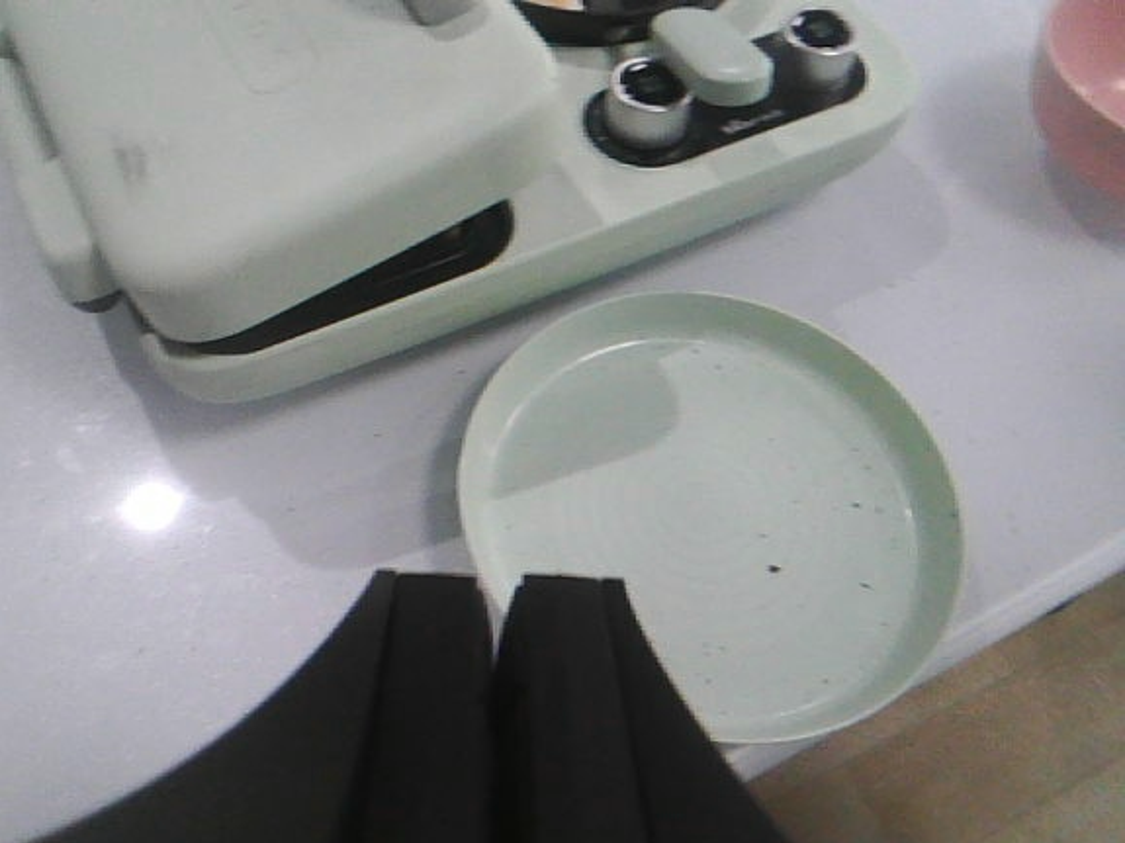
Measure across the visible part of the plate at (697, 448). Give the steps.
True span ~ 18.5 cm
Opposite edges: (499, 369), (937, 639)
Span in pixels = sqrt((937 - 499)**2 + (639 - 369)**2) = 515 px
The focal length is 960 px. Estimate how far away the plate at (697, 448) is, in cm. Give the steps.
Distance = focal length * true span / span in pixels = 960 * 18.5 / 515 = 34.5 cm
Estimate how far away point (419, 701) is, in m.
0.090
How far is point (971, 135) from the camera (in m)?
0.487
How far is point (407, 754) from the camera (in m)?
0.083
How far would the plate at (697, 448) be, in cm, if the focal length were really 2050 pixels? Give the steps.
Distance = focal length * true span / span in pixels = 2050 * 18.5 / 515 = 73.6 cm
